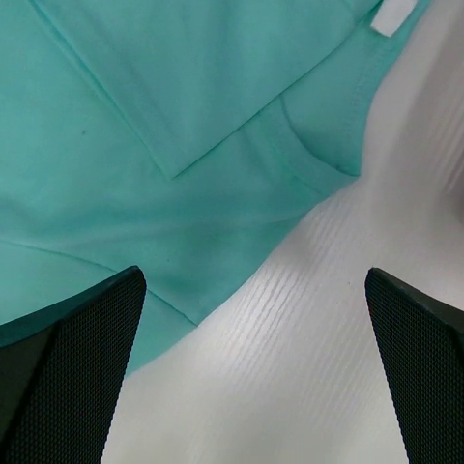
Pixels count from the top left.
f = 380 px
**Does moving the small white tag at x=388, y=16 to the image centre require increasing its x-coordinate?**
no

**Which direction, left or right, do you sweep the small white tag at x=388, y=16 to get it closer to the gripper, as the camera sees it?**
left

**Which side of the image, right or left, is nearer to the teal cloth at x=162, y=137?**
left

